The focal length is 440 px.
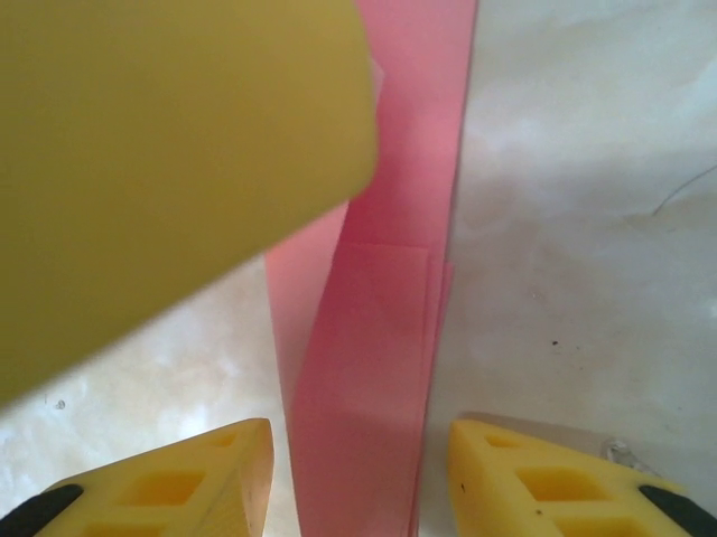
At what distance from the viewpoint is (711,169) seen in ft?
0.25

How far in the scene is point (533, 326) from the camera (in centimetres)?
8.8

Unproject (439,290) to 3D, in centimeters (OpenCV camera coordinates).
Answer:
(1.8, 0.4, 9.7)

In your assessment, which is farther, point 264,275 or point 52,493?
point 264,275

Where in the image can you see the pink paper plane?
[370,370]

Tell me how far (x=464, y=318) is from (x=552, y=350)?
0.060 ft

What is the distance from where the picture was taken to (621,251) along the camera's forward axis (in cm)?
8.2

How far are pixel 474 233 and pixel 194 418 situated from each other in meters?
0.10

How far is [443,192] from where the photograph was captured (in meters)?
0.10

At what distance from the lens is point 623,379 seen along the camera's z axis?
81mm

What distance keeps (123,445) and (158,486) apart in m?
0.09

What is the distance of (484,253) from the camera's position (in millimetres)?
93

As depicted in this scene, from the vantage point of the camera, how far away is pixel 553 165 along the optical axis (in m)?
0.09

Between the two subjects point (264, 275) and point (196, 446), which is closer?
point (196, 446)

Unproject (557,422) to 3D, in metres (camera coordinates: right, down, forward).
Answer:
(0.039, 0.029, 0.086)

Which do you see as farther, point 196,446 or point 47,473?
point 47,473

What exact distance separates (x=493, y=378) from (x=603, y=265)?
0.101 ft

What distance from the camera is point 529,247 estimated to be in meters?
0.09
